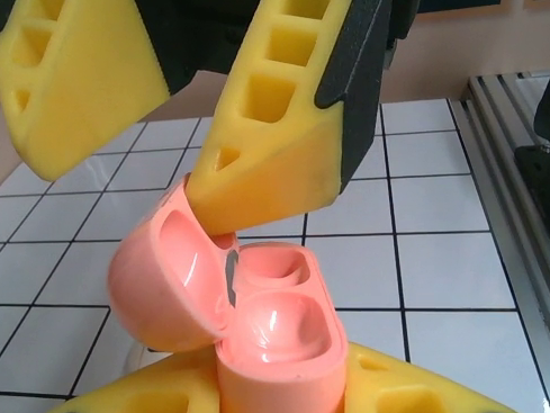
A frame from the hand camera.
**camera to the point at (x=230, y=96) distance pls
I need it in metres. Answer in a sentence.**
In camera coordinates, the point at (x=230, y=96) has a depth of 0.093 metres.

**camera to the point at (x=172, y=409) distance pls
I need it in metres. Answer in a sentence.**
In camera coordinates, the point at (x=172, y=409) has a depth of 0.070 metres.

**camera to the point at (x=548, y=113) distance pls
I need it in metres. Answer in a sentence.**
In camera coordinates, the point at (x=548, y=113) has a depth of 0.409 metres.

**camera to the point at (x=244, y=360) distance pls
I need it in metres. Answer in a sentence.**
In camera coordinates, the point at (x=244, y=360) has a depth of 0.067 metres.

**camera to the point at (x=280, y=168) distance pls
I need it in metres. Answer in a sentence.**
In camera coordinates, the point at (x=280, y=168) has a depth of 0.093 metres.

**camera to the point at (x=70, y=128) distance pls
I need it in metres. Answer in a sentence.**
In camera coordinates, the point at (x=70, y=128) has a depth of 0.117 metres.

